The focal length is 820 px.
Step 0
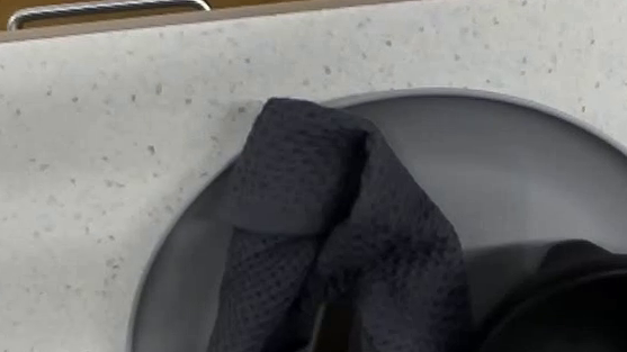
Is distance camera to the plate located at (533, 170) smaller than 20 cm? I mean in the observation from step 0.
nope
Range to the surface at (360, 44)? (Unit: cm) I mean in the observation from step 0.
32.9 cm
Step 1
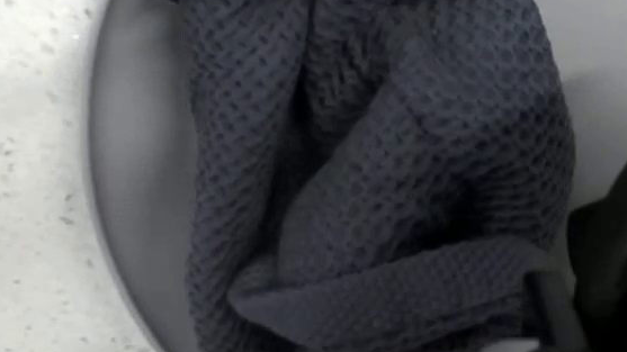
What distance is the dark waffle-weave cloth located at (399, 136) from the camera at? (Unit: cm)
21.4 cm
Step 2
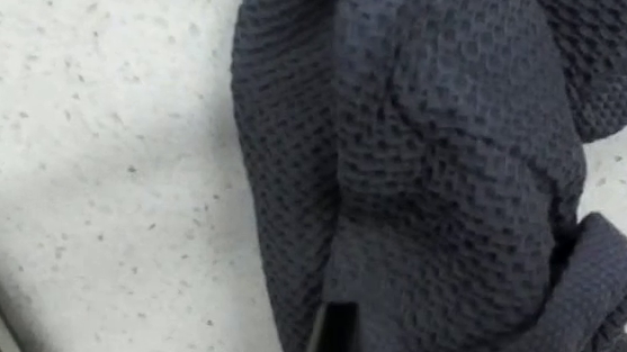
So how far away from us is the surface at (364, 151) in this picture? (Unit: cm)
21.4 cm
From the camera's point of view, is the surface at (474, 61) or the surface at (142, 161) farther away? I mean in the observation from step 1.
the surface at (142, 161)
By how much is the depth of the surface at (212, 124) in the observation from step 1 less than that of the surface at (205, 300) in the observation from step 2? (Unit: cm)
8.2 cm
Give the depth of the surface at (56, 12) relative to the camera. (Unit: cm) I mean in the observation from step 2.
26.7 cm
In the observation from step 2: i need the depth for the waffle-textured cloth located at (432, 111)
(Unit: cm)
20.7 cm
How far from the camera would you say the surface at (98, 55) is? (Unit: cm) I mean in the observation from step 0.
33.7 cm
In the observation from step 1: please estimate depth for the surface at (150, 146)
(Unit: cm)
26.0 cm
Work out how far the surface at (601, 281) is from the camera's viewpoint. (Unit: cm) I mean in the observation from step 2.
21.8 cm
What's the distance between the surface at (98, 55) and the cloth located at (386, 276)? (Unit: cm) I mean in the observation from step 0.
14.1 cm
